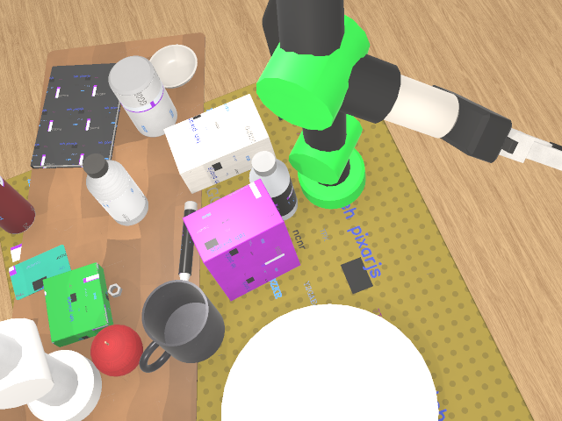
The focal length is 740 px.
The distance separating the bottle at pixel (275, 182) and the box at pixel (242, 239) is roughly 0.111 m.
From the look of it, the spot at (307, 281) is 0.989 m from the camera.
The difference in camera distance, the book at pixel (76, 117) minus the bottle at pixel (275, 182), is 0.203 m.
Measured from the camera, the farther of the spot at (483, 274) and the spot at (335, 20) is the spot at (483, 274).
The spot at (100, 394) has a depth from the camera of 0.962 m.
